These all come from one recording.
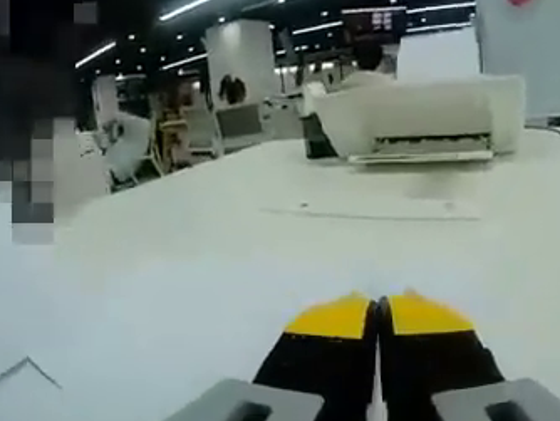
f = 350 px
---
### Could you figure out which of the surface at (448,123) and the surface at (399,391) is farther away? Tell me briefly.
The surface at (448,123) sits farther back.

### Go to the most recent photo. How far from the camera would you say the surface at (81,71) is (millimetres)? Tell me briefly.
Approximately 4646 mm.

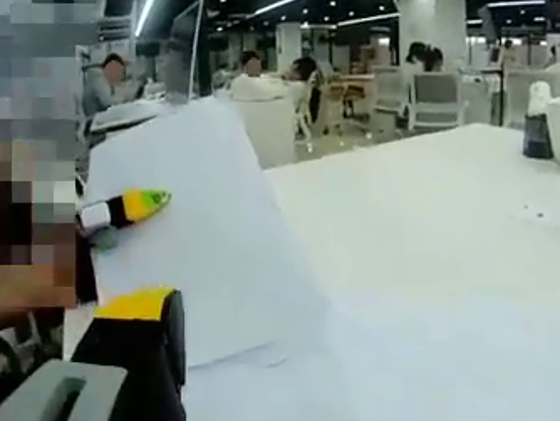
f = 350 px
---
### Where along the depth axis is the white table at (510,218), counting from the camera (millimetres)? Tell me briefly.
415 mm.

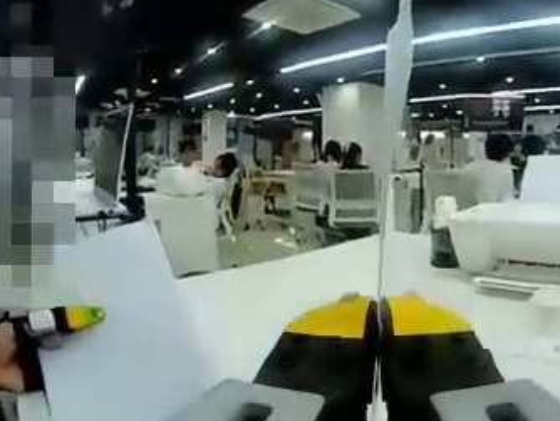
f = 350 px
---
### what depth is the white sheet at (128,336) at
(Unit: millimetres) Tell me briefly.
Approximately 364 mm.

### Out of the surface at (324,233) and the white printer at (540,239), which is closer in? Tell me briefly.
The white printer at (540,239) is the nearer one.

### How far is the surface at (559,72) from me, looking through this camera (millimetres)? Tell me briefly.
I'd say 3360 mm.

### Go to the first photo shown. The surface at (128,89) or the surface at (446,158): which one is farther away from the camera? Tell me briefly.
Probably the surface at (128,89).

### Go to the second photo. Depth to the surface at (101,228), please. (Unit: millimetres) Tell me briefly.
335 mm.

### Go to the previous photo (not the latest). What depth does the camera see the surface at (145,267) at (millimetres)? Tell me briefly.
329 mm, roughly.

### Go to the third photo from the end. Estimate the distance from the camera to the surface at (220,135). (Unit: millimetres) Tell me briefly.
The surface at (220,135) sits about 2923 mm away.

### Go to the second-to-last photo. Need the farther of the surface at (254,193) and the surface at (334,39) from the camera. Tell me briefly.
Looks like the surface at (334,39).

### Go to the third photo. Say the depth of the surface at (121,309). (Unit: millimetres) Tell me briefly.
The depth is 385 mm.

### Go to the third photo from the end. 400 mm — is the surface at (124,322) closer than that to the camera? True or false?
true

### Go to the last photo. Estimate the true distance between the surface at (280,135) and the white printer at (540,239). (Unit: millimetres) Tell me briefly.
approx 4710 mm

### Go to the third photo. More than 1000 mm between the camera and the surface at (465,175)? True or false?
true

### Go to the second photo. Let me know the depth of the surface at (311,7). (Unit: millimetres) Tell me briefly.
About 4571 mm from the camera.

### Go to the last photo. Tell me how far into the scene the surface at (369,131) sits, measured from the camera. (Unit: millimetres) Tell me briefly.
Approximately 5036 mm.

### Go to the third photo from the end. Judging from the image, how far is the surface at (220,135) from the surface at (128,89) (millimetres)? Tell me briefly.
It comes to 2993 mm.

